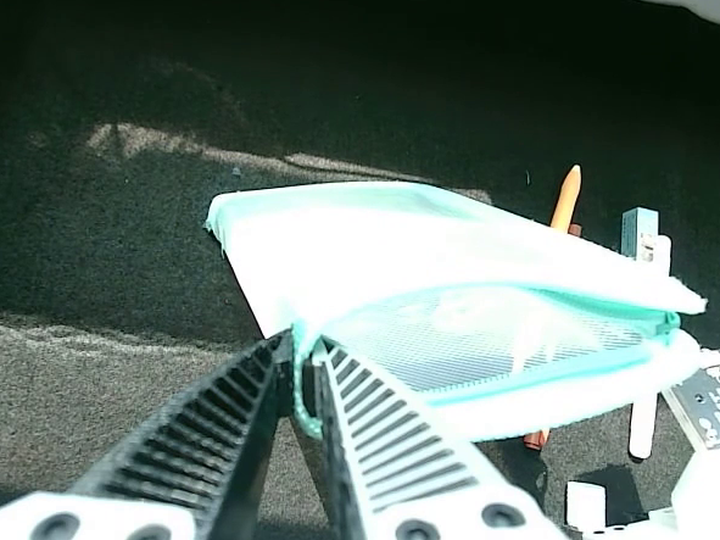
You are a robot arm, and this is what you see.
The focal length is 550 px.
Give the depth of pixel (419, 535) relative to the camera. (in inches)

It's 3.0 in away.

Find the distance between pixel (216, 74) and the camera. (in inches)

Roughly 10.9 in.

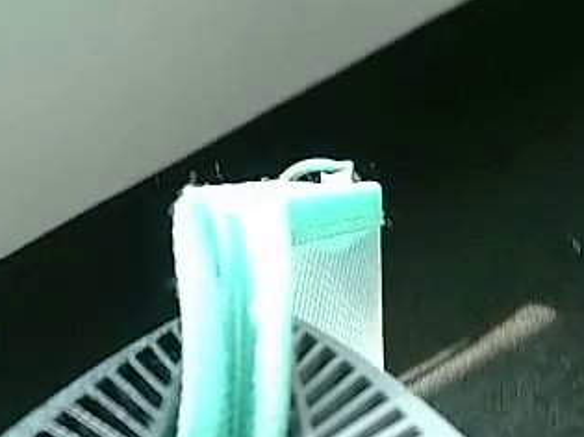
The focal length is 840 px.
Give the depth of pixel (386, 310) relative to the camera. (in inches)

It's 15.6 in away.

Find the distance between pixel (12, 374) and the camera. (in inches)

Roughly 17.1 in.

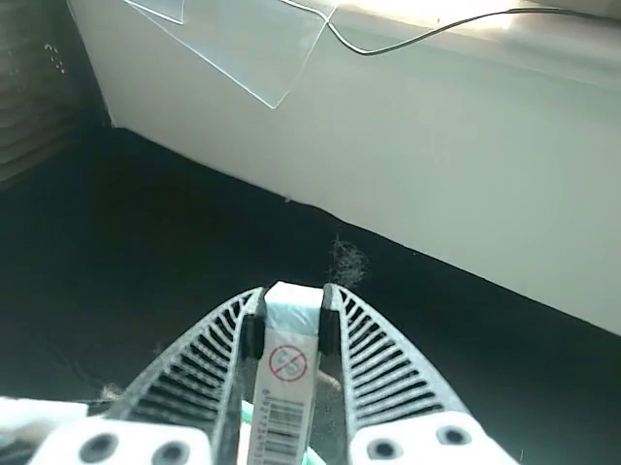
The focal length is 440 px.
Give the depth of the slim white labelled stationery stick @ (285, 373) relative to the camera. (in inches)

It's 4.9 in away.

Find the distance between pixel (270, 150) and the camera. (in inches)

Roughly 23.0 in.

